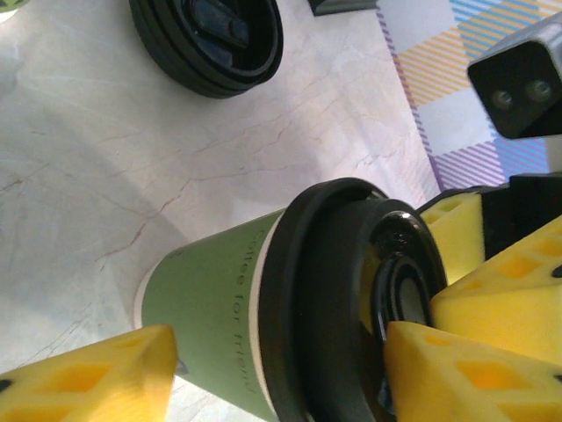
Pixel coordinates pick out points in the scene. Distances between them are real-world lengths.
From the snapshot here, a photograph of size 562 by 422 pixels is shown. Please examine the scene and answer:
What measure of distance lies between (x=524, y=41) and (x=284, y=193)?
6.46 inches

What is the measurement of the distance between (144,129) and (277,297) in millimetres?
135

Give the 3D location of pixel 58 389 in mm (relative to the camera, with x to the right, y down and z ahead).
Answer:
(-42, 34, 66)

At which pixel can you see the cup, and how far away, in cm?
(219,316), 10.9 cm

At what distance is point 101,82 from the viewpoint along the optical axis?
0.171m

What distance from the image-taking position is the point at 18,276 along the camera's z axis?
13.4cm

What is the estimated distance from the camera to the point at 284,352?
0.285 feet

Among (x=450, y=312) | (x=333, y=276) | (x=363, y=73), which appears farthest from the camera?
(x=363, y=73)

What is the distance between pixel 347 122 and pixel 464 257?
22.0 cm

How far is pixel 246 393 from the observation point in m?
0.102

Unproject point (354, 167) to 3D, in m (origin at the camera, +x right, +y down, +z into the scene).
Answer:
(0.078, -0.044, 0.344)

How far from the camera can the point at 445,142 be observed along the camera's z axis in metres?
0.558

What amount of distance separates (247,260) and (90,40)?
0.146 meters

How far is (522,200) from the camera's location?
163 millimetres

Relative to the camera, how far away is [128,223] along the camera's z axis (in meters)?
0.169

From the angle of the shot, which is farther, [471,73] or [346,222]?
[471,73]

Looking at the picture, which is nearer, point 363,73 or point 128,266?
point 128,266

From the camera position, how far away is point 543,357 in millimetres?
98
